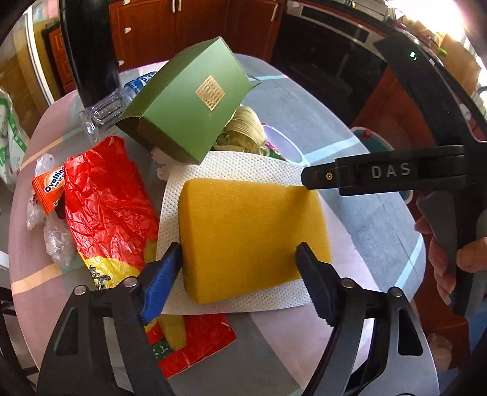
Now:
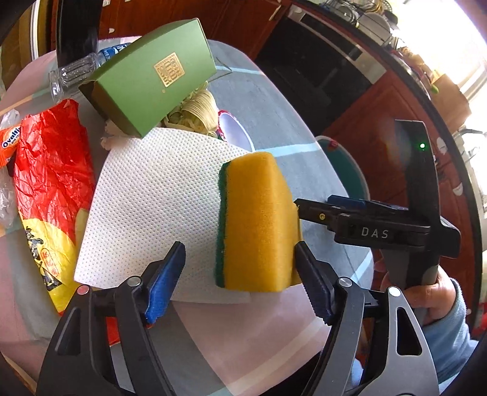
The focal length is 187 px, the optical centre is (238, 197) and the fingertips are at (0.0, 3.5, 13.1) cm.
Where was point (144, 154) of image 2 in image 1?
[205, 180]
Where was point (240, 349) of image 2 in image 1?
[313, 350]
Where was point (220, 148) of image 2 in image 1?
[275, 166]
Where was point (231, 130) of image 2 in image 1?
[275, 141]
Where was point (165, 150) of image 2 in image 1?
[225, 173]
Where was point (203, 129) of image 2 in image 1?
[254, 145]
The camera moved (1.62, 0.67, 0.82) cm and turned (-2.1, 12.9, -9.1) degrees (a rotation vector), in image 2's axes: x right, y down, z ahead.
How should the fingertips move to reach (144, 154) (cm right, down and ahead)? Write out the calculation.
In image 1: (205, 180)
Lens distortion: too large to triangulate
Depth by eye ≈ 12.7 cm
Right of the camera ≈ -7.1 cm
Down from the camera ≈ -3.3 cm
From the fingertips = (right, down, depth) - fingertips = (-7.1, -3.3, 12.7) - (0.0, 3.5, 13.1) = (-7.1, -6.8, -0.4) cm
Would closing now pinch that exact spot? no
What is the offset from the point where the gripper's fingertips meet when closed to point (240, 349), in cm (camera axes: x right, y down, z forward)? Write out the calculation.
In image 1: (313, 350)
Lens distortion: too large to triangulate
Depth by eye ≈ 12.4 cm
Right of the camera ≈ 0.2 cm
Down from the camera ≈ 13.3 cm
From the fingertips = (right, down, depth) - fingertips = (0.2, 13.3, 12.4) - (0.0, 3.5, 13.1) = (0.2, 9.8, -0.7) cm
Would closing now pinch that exact spot? no
